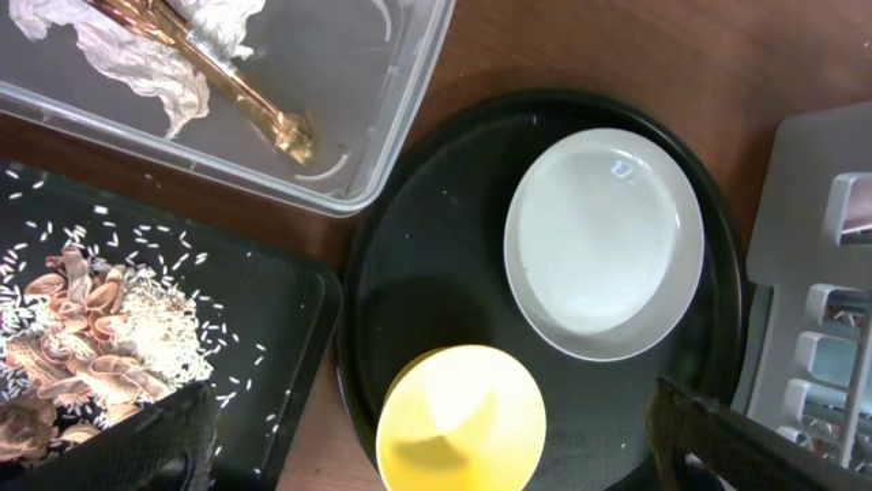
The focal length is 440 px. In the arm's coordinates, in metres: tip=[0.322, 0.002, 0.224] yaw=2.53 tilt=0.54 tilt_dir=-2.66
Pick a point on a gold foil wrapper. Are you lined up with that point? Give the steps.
Gold foil wrapper: pixel (168, 25)
Going straight down, the gripper lands at: (350, 297)
Gap right in the image: about -0.108 m
Gap up in the image: about 0.159 m
Image right, in the arm's axes = (cos(yaw), sin(yaw)) = (cos(2.53), sin(2.53)) = (-0.819, 0.574)
Image up, in the arm's axes = (-sin(yaw), cos(yaw)) = (-0.574, -0.819)
Move = gap right * image right + gap up * image up = -0.108 * (-0.819, 0.574) + 0.159 * (-0.574, -0.819) = (-0.003, -0.192) m
Target = tip + move = (0.322, 0.002) + (-0.003, -0.192) = (0.319, -0.190) m
Length of the move = sqrt((-0.003)^2 + (-0.192)^2) = 0.192 m
Lined up (within 0.02 m)? 0.192 >= 0.02, so no
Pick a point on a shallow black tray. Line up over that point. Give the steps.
Shallow black tray: pixel (428, 295)
Going straight down, the gripper lands at: (350, 297)
Gap right in the image: about 0.060 m
Gap up in the image: about 0.000 m
Image right, in the arm's axes = (cos(yaw), sin(yaw)) = (cos(2.53), sin(2.53)) = (-0.819, 0.574)
Image up, in the arm's axes = (-sin(yaw), cos(yaw)) = (-0.574, -0.819)
Move = gap right * image right + gap up * image up = 0.060 * (-0.819, 0.574) + 0.000 * (-0.574, -0.819) = (-0.049, 0.034) m
Target = tip + move = (0.322, 0.002) + (-0.049, 0.034) = (0.273, 0.036) m
Length of the move = sqrt((-0.049)^2 + 0.034^2) = 0.060 m
Lined up already (within 0.02 m)? 0.060 >= 0.02, so no
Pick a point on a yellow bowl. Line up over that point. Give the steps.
Yellow bowl: pixel (461, 423)
Going straight down, the gripper lands at: (350, 297)
Gap right in the image: about 0.086 m
Gap up in the image: about -0.098 m
Image right, in the arm's axes = (cos(yaw), sin(yaw)) = (cos(2.53), sin(2.53)) = (-0.819, 0.574)
Image up, in the arm's axes = (-sin(yaw), cos(yaw)) = (-0.574, -0.819)
Move = gap right * image right + gap up * image up = 0.086 * (-0.819, 0.574) + (-0.098) * (-0.574, -0.819) = (-0.014, 0.130) m
Target = tip + move = (0.322, 0.002) + (-0.014, 0.130) = (0.308, 0.132) m
Length of the move = sqrt((-0.014)^2 + 0.130^2) = 0.131 m
Lined up already (within 0.02 m)? 0.131 >= 0.02, so no
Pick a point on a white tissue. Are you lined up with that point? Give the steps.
White tissue: pixel (131, 59)
Going straight down, the gripper lands at: (350, 297)
Gap right in the image: about -0.137 m
Gap up in the image: about 0.150 m
Image right, in the arm's axes = (cos(yaw), sin(yaw)) = (cos(2.53), sin(2.53)) = (-0.819, 0.574)
Image up, in the arm's axes = (-sin(yaw), cos(yaw)) = (-0.574, -0.819)
Move = gap right * image right + gap up * image up = -0.137 * (-0.819, 0.574) + 0.150 * (-0.574, -0.819) = (0.026, -0.201) m
Target = tip + move = (0.322, 0.002) + (0.026, -0.201) = (0.348, -0.199) m
Length of the move = sqrt(0.026^2 + (-0.201)^2) = 0.203 m
Lined up (within 0.02 m)? 0.203 >= 0.02, so no
